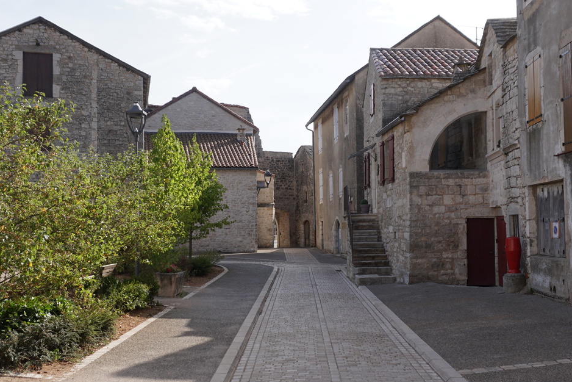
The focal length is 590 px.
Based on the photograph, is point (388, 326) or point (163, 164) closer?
point (388, 326)

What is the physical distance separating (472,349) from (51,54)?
74.3ft

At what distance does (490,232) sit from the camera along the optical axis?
1546 centimetres

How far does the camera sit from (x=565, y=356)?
23.2ft

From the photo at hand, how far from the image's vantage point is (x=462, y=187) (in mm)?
15679

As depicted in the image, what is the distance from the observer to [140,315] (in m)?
11.5

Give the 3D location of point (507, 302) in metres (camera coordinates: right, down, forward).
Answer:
(4.35, 2.19, 11.41)

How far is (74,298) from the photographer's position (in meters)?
9.77

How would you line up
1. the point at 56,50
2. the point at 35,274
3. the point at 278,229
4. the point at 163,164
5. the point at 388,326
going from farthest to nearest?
the point at 278,229, the point at 56,50, the point at 163,164, the point at 388,326, the point at 35,274

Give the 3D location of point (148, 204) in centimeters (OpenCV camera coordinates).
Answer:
(-298, 31, 1285)

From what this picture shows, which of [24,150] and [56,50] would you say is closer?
[24,150]

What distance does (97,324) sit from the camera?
8.94 m

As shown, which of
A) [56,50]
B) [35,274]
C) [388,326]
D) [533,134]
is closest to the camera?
[35,274]

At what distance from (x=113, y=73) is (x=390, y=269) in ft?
51.5

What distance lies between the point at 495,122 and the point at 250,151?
18486 millimetres

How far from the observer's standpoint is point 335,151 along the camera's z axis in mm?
30844

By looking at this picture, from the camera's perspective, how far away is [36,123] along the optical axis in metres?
7.92

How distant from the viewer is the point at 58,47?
25267 mm

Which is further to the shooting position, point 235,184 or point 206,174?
point 235,184

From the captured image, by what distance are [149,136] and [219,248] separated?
7062mm

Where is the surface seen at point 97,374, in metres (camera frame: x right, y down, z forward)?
(-2.32, 2.25, 7.18)

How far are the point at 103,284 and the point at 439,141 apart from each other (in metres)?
11.6

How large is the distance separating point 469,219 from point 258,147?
2754 cm
